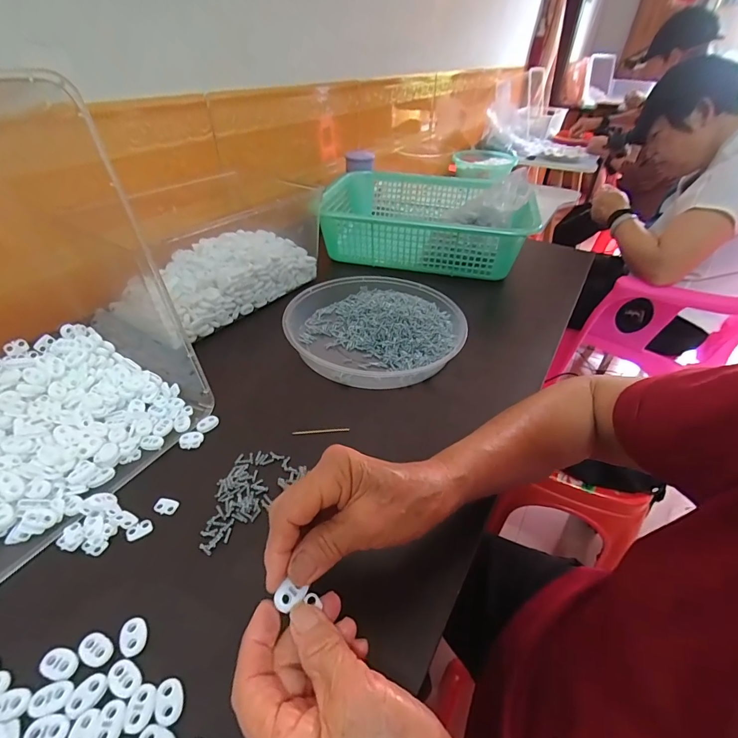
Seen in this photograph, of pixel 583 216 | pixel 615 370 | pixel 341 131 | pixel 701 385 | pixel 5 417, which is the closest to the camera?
pixel 701 385

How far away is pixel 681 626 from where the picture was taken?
220mm

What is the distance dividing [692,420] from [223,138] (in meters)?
0.764

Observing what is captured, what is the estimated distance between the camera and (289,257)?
61.7 centimetres

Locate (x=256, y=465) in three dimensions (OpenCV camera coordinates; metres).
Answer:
(-0.107, 0.092, 0.377)

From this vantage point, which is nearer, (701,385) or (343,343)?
(701,385)

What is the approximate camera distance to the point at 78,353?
40.8 cm

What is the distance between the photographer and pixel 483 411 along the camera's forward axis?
0.476m

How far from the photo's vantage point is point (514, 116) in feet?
7.038

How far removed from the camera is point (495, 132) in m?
1.700

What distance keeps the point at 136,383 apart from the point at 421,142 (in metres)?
1.599

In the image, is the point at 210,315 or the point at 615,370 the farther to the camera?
the point at 615,370

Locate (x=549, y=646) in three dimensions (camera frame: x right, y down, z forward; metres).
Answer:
(0.134, 0.206, 0.293)

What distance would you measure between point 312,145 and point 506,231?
0.517 m

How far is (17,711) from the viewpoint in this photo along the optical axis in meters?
0.232

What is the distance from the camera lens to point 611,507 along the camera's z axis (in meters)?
0.735

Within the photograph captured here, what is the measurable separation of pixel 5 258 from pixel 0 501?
0.306m

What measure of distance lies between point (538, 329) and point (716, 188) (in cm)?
54.0

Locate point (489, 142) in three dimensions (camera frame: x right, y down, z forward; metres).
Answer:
(0.525, -0.987, 1.728)

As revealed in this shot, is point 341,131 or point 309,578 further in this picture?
point 341,131

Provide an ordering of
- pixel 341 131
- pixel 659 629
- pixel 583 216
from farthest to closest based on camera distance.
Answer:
pixel 583 216 → pixel 341 131 → pixel 659 629

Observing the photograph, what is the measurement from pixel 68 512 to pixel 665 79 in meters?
1.506

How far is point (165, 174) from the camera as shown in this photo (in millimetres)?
622
